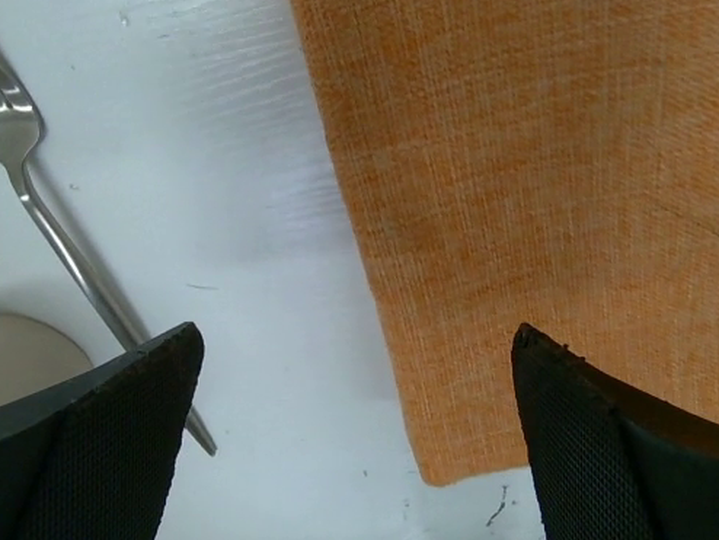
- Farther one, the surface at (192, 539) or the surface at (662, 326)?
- The surface at (192, 539) is more distant.
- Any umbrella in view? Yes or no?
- No
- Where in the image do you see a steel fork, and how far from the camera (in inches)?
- (24, 176), 7.7 in
